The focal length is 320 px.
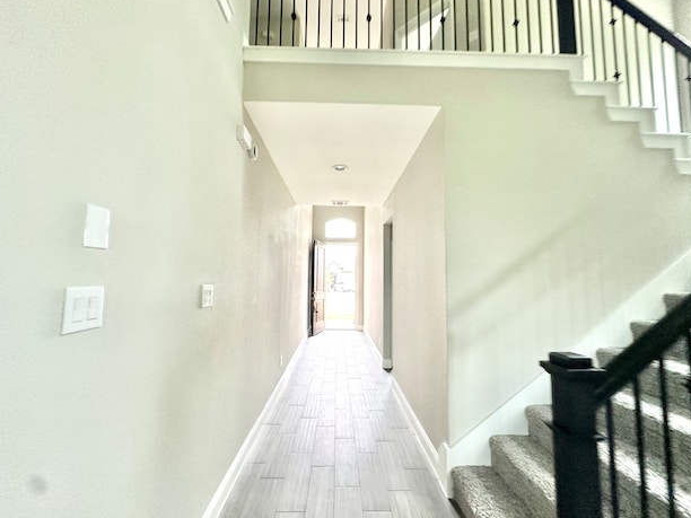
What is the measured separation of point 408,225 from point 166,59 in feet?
7.91

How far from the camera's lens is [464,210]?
6.97ft

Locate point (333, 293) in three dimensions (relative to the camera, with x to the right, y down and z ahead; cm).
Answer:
(-43, 125, 1164)

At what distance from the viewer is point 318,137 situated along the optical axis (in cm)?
269

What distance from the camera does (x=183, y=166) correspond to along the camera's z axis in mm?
1414

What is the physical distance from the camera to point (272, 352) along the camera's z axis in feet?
11.4

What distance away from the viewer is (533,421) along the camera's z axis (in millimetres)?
2018

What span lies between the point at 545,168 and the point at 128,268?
7.99 ft

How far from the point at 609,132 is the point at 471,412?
2100mm

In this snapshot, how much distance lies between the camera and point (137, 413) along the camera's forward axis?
1110 millimetres

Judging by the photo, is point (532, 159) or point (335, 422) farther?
point (335, 422)

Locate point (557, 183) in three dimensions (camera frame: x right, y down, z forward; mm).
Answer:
(1422, -509, 2184)

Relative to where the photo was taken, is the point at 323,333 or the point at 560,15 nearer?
the point at 560,15

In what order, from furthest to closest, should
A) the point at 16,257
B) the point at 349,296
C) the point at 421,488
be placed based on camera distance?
the point at 349,296, the point at 421,488, the point at 16,257

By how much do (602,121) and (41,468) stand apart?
10.5ft

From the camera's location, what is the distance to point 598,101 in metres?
2.22

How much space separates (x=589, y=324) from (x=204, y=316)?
7.83 feet

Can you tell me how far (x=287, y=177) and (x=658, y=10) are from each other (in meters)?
4.58

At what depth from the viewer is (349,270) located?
38.0ft

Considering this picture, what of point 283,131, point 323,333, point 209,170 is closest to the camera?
point 209,170

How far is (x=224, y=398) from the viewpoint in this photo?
1.96 m

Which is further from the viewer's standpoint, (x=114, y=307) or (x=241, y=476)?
(x=241, y=476)

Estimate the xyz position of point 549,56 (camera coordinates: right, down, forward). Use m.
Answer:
(1.39, -1.38, 2.20)
